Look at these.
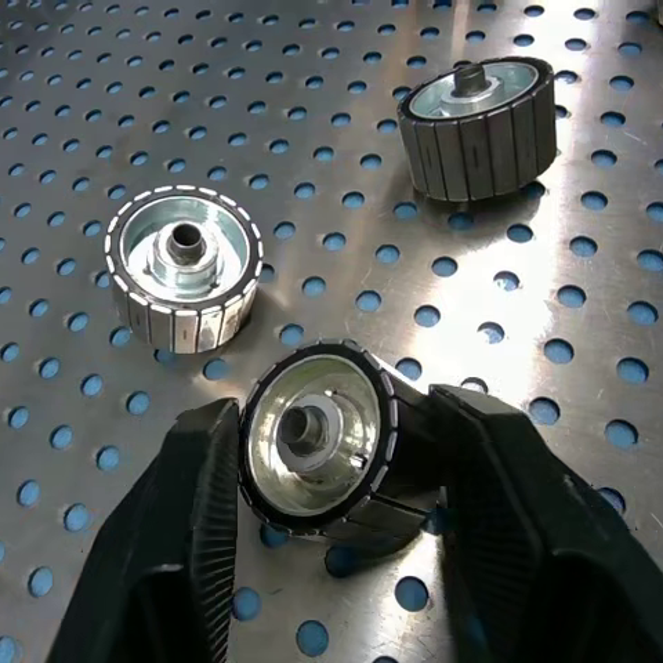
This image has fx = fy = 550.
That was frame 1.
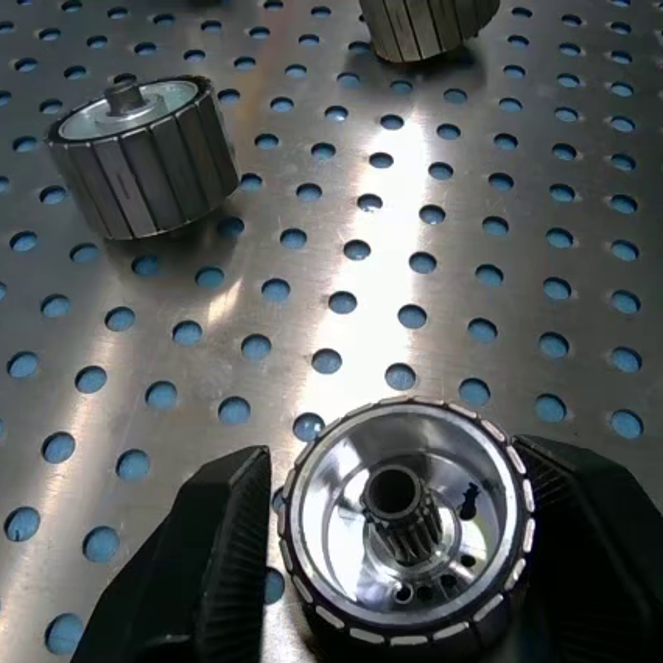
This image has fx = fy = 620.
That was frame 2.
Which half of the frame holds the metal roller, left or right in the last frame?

left

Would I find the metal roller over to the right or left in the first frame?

right

